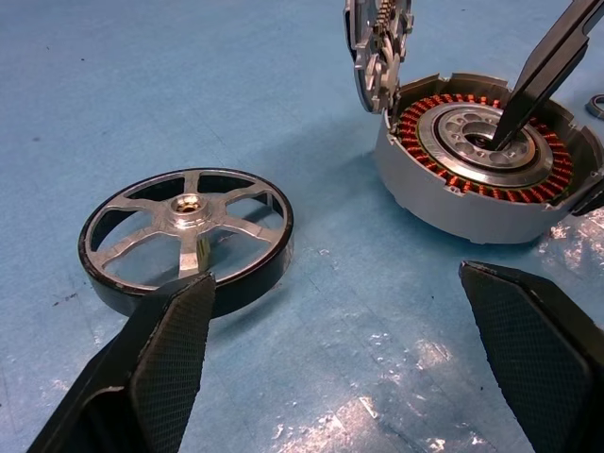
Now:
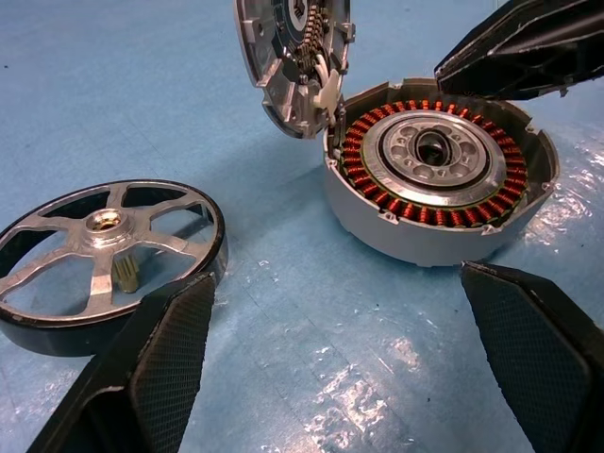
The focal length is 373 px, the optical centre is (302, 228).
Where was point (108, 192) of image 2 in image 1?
[182, 178]
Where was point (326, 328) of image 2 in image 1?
[383, 316]
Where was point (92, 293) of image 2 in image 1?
[182, 269]
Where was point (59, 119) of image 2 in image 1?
[131, 109]
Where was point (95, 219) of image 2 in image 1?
[178, 202]
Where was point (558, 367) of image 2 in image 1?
on the gripper
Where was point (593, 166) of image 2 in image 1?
out of view
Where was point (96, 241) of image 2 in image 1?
[179, 222]
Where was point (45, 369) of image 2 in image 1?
hidden
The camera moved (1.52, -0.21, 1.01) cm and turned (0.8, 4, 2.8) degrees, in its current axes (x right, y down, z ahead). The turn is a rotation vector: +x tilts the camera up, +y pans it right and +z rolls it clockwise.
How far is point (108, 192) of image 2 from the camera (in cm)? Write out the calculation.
In image 1: (182, 178)
Lens distortion: small
Without the rotation = (182, 178) rotated by (-0.8, -4, -2.8) degrees = (151, 189)
Disparity in x = 151 - 108 = 43 px
Pixels from centre = 151 - 302 = -151 px
Depth = (focal length * move right - pixels from centre * move ahead) / disparity = (373 * 1.52 - (-151) * 1.01) / 43 = (566.96 - (-152.51)) / 43 = 719.47 / 43 = 16.7 cm
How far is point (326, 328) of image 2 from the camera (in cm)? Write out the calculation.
In image 1: (383, 316)
Lens distortion: small
Without the rotation = (383, 316) rotated by (-0.8, -4, -2.8) degrees = (361, 317)
Disparity in x = 361 - 326 = 35 px
Pixels from centre = 361 - 302 = 59 px
Depth = (focal length * move right - pixels from centre * move ahead) / disparity = (373 * 1.52 - 59 * 1.01) / 35 = (566.96 - 59.59) / 35 = 507.37 / 35 = 14.5 cm
